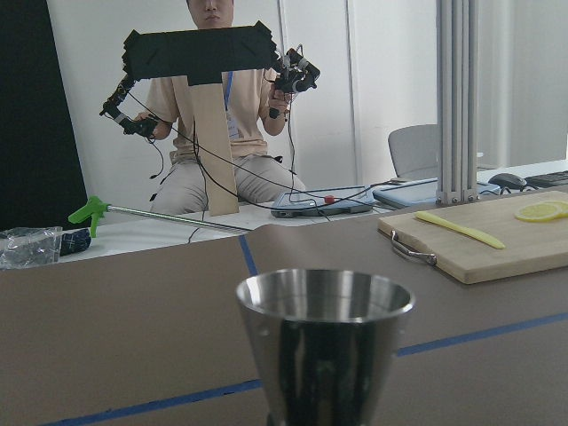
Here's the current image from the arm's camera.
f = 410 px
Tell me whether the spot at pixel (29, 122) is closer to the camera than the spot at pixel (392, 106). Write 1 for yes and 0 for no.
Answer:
1
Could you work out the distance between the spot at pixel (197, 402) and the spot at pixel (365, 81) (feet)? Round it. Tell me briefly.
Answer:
About 9 ft.
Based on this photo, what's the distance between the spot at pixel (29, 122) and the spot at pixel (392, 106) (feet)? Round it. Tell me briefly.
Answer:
About 7 ft apart.
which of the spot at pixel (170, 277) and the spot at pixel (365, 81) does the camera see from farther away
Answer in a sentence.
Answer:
The spot at pixel (365, 81) is further away.
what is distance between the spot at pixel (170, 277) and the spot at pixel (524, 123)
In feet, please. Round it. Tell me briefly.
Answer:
Best guess: 8 ft.
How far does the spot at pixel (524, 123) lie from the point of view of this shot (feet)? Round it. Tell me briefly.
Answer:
Somewhere near 8 ft.
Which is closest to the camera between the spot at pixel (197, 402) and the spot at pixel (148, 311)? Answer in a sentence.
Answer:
The spot at pixel (197, 402) is closer to the camera.
